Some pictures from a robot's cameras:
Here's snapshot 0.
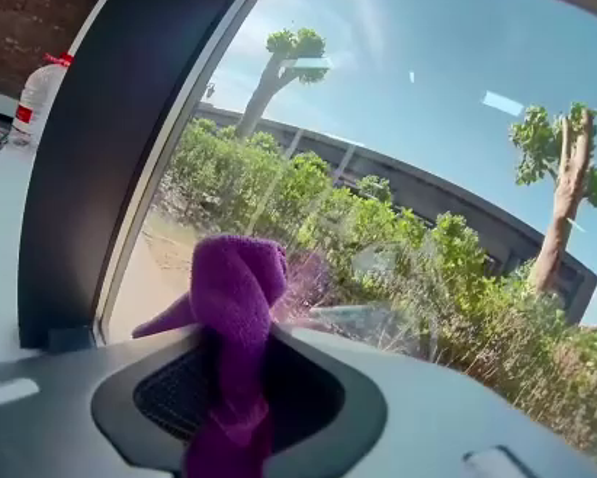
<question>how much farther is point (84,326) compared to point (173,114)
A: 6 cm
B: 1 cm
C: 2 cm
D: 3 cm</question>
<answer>D</answer>
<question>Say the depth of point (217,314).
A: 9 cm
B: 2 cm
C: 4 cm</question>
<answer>A</answer>
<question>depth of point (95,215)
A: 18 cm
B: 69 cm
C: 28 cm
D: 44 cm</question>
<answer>A</answer>
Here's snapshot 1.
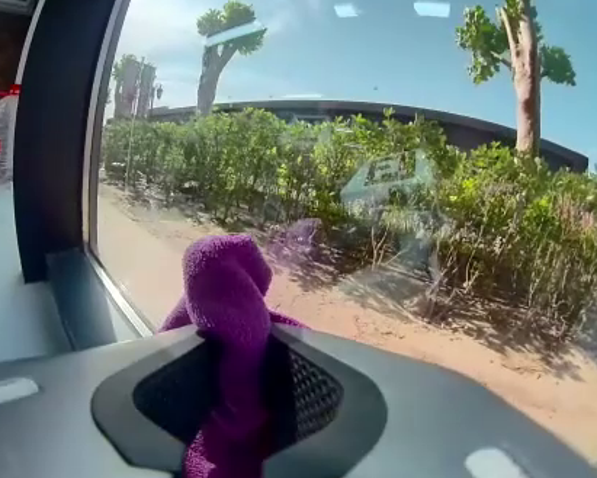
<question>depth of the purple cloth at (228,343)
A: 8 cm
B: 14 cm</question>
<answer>A</answer>
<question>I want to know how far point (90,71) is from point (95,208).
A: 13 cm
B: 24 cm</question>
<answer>B</answer>
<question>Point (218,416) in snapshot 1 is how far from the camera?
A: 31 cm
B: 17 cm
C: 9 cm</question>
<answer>C</answer>
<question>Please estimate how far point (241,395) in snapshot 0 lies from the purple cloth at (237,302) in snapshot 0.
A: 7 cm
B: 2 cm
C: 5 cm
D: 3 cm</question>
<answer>C</answer>
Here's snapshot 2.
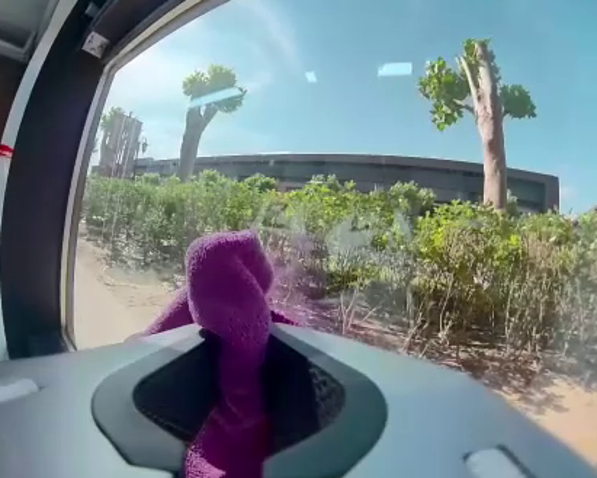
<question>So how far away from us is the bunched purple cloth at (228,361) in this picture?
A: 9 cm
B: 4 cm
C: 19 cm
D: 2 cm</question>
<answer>A</answer>
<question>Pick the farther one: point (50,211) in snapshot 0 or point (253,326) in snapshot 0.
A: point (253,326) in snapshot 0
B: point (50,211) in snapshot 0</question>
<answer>B</answer>
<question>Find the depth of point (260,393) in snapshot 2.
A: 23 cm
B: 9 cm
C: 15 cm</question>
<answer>B</answer>
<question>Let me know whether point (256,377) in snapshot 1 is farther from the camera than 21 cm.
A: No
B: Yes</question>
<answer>A</answer>
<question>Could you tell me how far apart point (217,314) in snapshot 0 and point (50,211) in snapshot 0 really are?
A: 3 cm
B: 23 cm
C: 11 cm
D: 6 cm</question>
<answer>B</answer>
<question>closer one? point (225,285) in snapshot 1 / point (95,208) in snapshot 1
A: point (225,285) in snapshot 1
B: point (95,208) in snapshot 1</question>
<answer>A</answer>
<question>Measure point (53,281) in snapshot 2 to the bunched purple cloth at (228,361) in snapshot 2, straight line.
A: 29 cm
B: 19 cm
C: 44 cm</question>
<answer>C</answer>
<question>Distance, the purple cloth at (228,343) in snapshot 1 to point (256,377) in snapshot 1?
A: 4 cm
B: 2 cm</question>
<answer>B</answer>
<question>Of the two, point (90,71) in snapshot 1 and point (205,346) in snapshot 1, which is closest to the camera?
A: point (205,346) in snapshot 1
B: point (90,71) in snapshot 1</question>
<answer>A</answer>
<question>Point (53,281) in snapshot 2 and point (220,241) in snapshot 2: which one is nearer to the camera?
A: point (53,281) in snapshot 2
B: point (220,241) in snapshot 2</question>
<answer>B</answer>
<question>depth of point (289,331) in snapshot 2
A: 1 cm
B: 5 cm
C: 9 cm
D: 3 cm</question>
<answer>C</answer>
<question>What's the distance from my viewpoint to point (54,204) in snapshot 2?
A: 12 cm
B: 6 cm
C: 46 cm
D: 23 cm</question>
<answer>D</answer>
